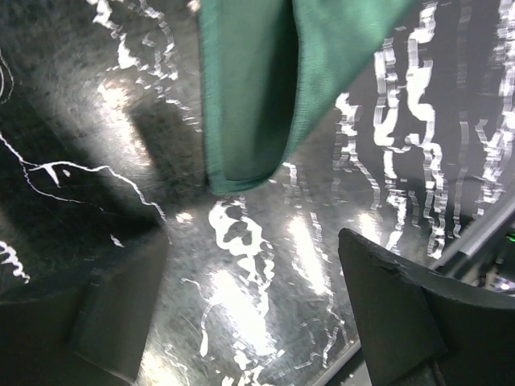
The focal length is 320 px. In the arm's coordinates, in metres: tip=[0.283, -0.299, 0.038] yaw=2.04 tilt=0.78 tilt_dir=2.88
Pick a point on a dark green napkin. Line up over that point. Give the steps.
Dark green napkin: pixel (279, 58)
Going straight down, the gripper lands at: (228, 218)
Error right in the picture ≈ 0.029 m
Error up in the picture ≈ 0.082 m
Picture right, in the arm's axes = (cos(yaw), sin(yaw)) = (cos(2.04), sin(2.04)) = (-0.452, 0.892)
Picture up, in the arm's axes = (-sin(yaw), cos(yaw)) = (-0.892, -0.452)
Move = error right × picture right + error up × picture up = 0.029 × (-0.452, 0.892) + 0.082 × (-0.892, -0.452) = (-0.086, -0.011) m
New position = tip + move = (0.283, -0.299) + (-0.086, -0.011) = (0.197, -0.310) m
Length of the move = √((-0.086)² + (-0.011)²) = 0.087 m
Lined up before moving (within 0.02 m)? 0.087 ≥ 0.02, so no
